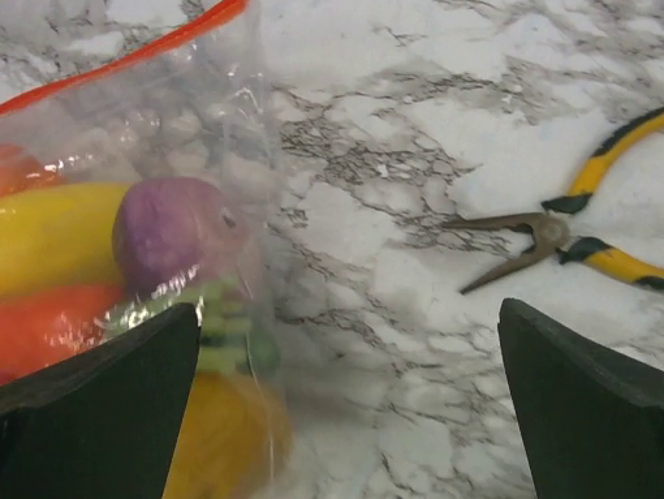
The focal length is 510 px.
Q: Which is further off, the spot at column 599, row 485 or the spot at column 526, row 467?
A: the spot at column 526, row 467
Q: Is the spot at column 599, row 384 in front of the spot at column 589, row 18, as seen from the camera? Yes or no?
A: Yes.
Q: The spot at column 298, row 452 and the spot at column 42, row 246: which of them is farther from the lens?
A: The spot at column 298, row 452, it's more distant.
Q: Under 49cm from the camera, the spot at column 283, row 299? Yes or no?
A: Yes.
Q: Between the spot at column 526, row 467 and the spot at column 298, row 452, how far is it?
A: approx 12.6cm
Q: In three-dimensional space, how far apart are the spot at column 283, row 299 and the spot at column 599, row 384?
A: Best guess: 23.7cm.
